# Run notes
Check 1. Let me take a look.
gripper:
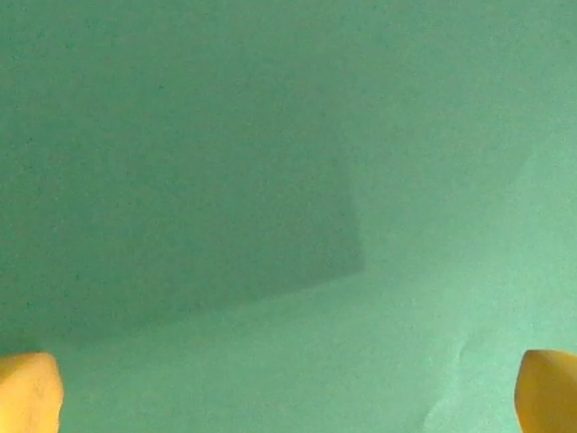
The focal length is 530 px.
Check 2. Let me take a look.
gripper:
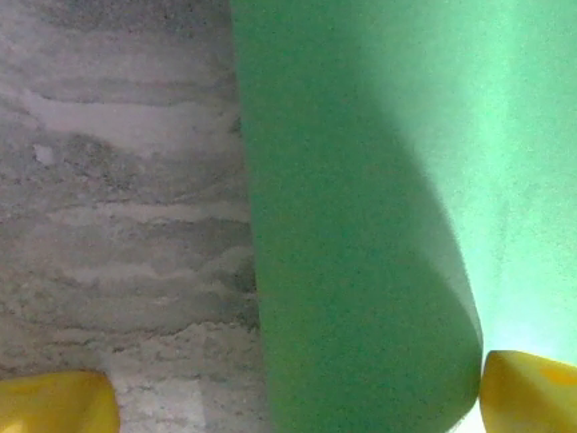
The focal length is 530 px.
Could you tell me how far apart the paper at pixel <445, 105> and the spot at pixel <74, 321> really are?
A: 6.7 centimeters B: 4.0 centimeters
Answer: A: 6.7 centimeters
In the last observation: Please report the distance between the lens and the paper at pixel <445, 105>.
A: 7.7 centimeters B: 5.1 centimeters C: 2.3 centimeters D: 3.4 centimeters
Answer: A: 7.7 centimeters
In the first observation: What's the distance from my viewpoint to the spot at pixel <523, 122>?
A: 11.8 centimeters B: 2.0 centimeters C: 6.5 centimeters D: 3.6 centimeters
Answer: A: 11.8 centimeters
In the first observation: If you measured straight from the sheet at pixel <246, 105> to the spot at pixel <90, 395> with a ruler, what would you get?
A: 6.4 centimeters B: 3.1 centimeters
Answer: A: 6.4 centimeters
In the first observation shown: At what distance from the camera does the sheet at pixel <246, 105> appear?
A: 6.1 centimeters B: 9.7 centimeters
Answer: B: 9.7 centimeters
